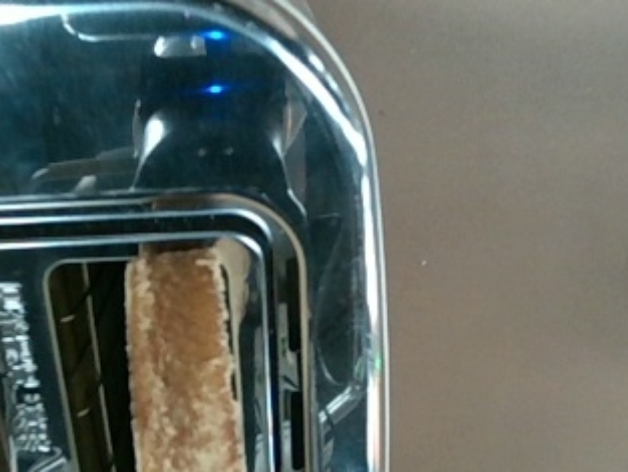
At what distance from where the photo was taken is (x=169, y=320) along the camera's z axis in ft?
0.391

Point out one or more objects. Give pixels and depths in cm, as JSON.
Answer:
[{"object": "upright bread slice", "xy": [187, 440], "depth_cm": 11.3}]

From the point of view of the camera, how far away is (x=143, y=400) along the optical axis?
0.376ft

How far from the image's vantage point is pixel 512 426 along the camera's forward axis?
0.387 m

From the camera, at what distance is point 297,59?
13.9 cm

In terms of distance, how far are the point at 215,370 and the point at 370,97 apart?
22.7cm

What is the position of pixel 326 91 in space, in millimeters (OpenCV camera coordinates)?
(2, -26, 142)

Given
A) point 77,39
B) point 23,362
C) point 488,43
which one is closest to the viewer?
point 77,39

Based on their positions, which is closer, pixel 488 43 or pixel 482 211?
pixel 488 43

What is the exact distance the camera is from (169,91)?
13.8 centimetres

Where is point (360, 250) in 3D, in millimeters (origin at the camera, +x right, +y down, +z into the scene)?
(9, 3, 154)

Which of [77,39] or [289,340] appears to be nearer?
[77,39]

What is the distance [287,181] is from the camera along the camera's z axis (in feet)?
0.477

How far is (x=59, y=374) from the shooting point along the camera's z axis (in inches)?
6.17

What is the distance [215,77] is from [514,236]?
0.240m

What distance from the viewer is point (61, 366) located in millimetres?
157

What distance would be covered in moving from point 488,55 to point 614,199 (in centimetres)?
8.7

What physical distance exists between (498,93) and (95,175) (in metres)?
0.225
